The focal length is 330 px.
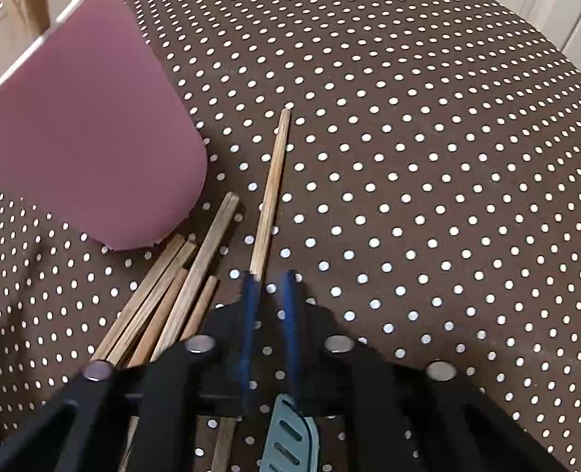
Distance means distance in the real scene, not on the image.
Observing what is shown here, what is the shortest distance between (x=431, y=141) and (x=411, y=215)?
0.04 meters

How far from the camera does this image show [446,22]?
0.18 meters

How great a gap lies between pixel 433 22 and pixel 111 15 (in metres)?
0.20

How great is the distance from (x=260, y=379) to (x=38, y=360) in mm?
122

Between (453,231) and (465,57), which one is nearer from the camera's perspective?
(453,231)

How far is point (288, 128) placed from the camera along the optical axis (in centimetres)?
16.0

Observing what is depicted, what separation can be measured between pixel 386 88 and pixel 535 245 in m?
0.12

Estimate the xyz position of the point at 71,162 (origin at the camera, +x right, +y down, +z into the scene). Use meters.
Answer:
(-0.070, -0.022, 0.087)

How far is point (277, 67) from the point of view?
173 mm

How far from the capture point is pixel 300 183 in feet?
0.49

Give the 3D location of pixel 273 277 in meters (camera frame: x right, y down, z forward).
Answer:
(-0.007, 0.018, 0.139)

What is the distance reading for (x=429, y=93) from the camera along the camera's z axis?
0.16m

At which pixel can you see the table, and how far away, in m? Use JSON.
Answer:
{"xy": [428, 135], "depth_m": 0.153}

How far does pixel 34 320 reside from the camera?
139mm

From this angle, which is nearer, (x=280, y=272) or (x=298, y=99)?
(x=280, y=272)

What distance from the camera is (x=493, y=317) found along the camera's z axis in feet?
0.41

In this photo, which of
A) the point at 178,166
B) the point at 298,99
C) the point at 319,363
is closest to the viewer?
the point at 319,363

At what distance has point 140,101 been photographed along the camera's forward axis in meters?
0.10
